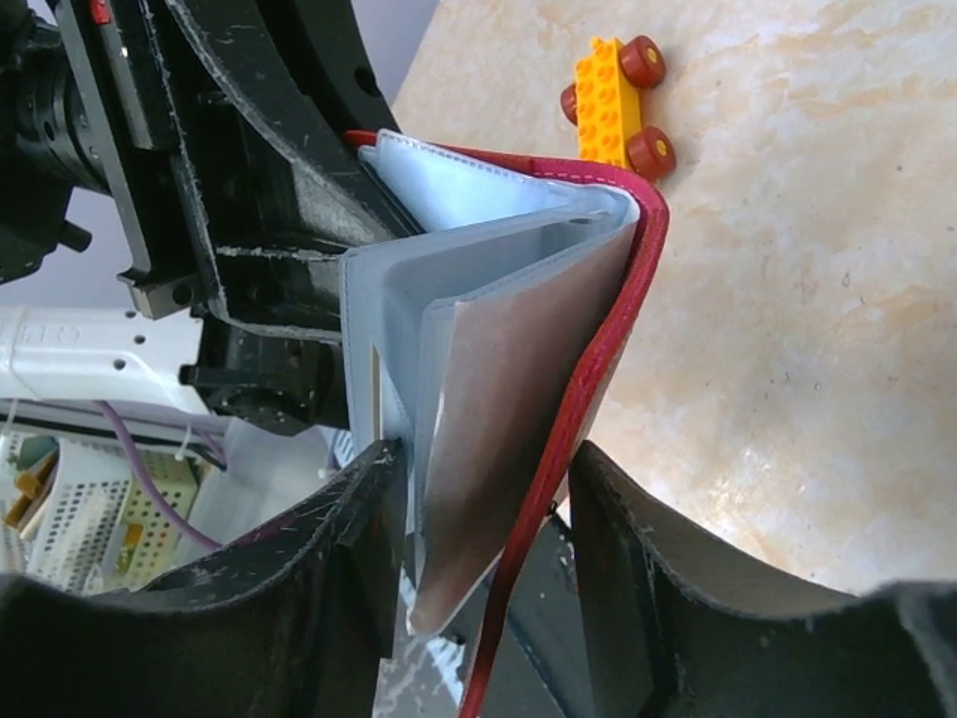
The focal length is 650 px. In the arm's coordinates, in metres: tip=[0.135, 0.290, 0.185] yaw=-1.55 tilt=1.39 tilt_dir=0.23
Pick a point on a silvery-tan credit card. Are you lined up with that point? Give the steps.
Silvery-tan credit card: at (512, 404)
Spot straight below the gripper: (485, 452)
Error right in the image ≈ 0.031 m
Error up in the image ≈ -0.002 m
Image right, in the arm's axes = (cos(yaw), sin(yaw)) = (cos(-1.55), sin(-1.55)) = (0.021, -1.000)
Image up, in the arm's axes = (-sin(yaw), cos(yaw)) = (1.000, 0.021)
Move = error right × image right + error up × image up = 0.031 × (0.021, -1.000) + (-0.002) × (1.000, 0.021) = (-0.001, -0.031) m
Goal = tip + move = (0.135, 0.290) + (-0.001, -0.031) = (0.134, 0.259) m
Length of the move = √((-0.001)² + (-0.031)²) = 0.031 m
Lined up (within 0.02 m)? 0.031 ≥ 0.02, so no
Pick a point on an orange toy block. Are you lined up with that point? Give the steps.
Orange toy block: at (612, 102)
Spot straight below the gripper: (485, 452)
Error right in the image ≈ -0.051 m, ignoring height (the point only appears right of the landing spot because of the viewpoint)
Error up in the image ≈ 0.241 m
Image right, in the arm's axes = (cos(yaw), sin(yaw)) = (cos(-1.55), sin(-1.55)) = (0.021, -1.000)
Image up, in the arm's axes = (-sin(yaw), cos(yaw)) = (1.000, 0.021)
Move = error right × image right + error up × image up = -0.051 × (0.021, -1.000) + 0.241 × (1.000, 0.021) = (0.240, 0.056) m
Goal = tip + move = (0.135, 0.290) + (0.240, 0.056) = (0.375, 0.346) m
Length of the move = √(0.240² + 0.056²) = 0.246 m
Lined up (within 0.02 m)? 0.246 ≥ 0.02, so no
